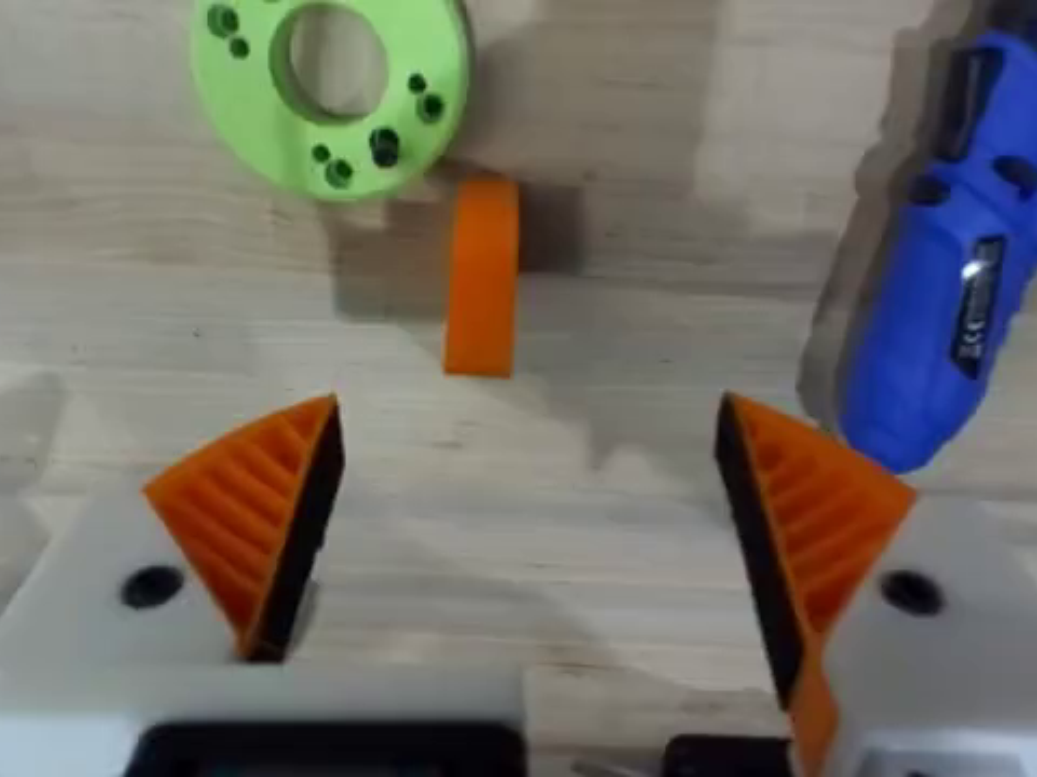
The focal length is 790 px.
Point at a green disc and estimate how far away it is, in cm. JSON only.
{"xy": [335, 158], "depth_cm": 26.4}
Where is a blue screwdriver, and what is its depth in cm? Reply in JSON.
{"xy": [1035, 76], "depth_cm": 24.1}
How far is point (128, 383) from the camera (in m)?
0.323
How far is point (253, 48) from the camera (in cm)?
25.0
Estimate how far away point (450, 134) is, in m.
0.264
